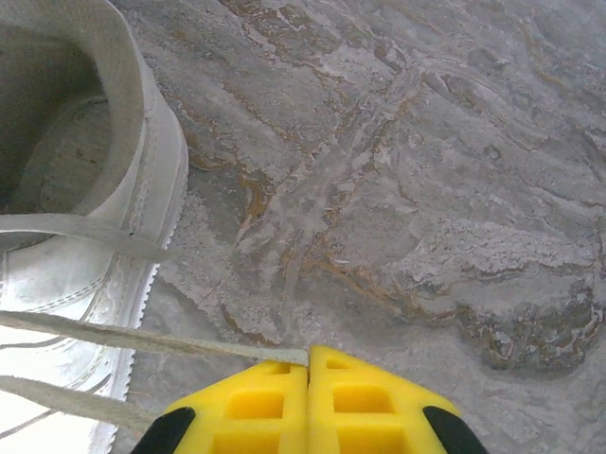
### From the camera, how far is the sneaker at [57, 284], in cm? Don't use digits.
Twelve centimetres.

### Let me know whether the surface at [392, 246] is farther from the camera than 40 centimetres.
No.

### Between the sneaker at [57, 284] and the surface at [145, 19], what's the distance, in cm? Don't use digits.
Twenty centimetres.

